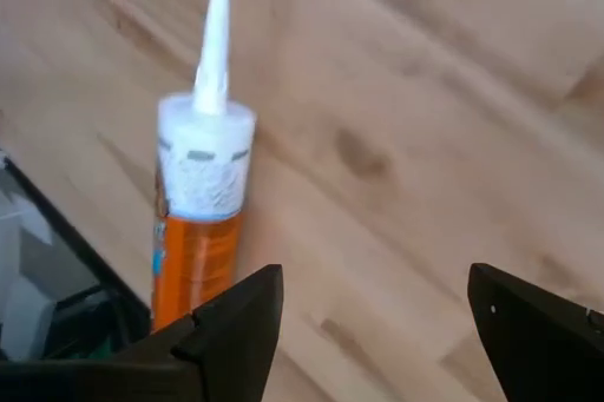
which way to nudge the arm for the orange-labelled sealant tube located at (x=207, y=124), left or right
Left.
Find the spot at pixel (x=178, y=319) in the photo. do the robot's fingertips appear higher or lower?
Higher.
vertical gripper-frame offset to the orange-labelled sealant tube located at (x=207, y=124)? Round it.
Up by 0.03 meters.
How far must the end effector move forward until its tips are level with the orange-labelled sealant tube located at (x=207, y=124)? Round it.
About 0.11 meters.
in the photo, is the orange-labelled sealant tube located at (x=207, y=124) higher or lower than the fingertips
Higher.
